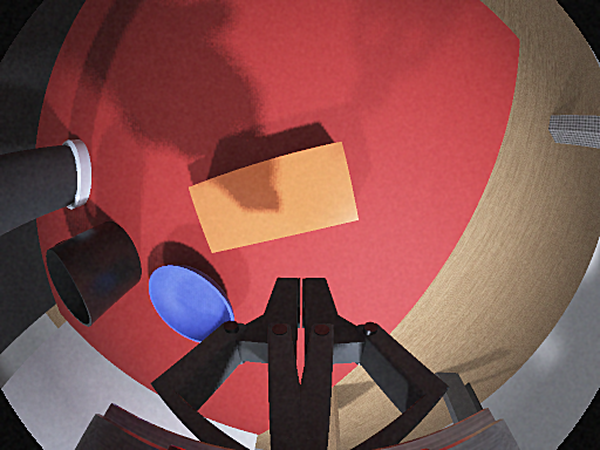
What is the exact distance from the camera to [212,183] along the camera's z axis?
0.437 feet

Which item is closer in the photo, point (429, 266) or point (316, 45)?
point (316, 45)

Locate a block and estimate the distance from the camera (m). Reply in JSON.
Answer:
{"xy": [275, 198], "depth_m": 0.134}

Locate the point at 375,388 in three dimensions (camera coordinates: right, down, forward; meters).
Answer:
(0.650, 1.407, 1.365)

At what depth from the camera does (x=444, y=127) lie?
13.6cm

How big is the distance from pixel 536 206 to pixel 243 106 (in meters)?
1.845

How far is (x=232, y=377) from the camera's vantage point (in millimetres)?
246

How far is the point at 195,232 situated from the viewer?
17.6 centimetres

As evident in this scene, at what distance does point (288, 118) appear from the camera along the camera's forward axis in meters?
0.144

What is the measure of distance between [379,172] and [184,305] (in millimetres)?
233

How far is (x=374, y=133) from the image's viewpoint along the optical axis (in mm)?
143

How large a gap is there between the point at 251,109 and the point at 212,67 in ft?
0.184

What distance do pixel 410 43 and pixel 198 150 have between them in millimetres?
203

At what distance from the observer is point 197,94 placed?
5.45 inches

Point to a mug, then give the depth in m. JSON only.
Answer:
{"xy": [94, 270], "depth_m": 0.125}

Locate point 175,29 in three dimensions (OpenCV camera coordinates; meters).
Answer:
(-0.120, -0.187, 0.115)

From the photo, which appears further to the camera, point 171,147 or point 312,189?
point 171,147

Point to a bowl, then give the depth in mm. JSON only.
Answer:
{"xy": [189, 300], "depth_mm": 197}

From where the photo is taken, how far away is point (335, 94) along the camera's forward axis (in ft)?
0.446
